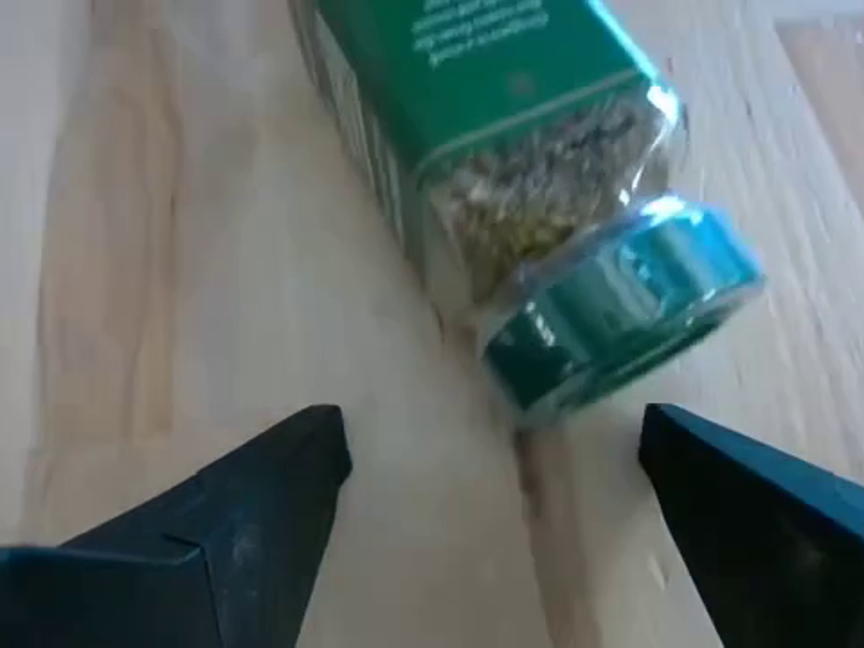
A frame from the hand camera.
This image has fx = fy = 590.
<question>Pushing it toward the image centre, which direction does the green lid near (x=659, y=272) go: right or left?</question>
<answer>left</answer>
<question>Sorting the green-lidded jar near (x=508, y=108) and the green lid near (x=659, y=272) by pixel row counted from the top, smallest first, which ends up first in the list: the green lid near (x=659, y=272) or the green-lidded jar near (x=508, y=108)?</question>
<answer>the green-lidded jar</answer>
<question>If you edit the photo so the green-lidded jar near (x=508, y=108) and the green lid near (x=659, y=272) trade places, would the green lid near (x=659, y=272) then be on the right or left of the green-lidded jar near (x=508, y=108)?</question>
<answer>left</answer>
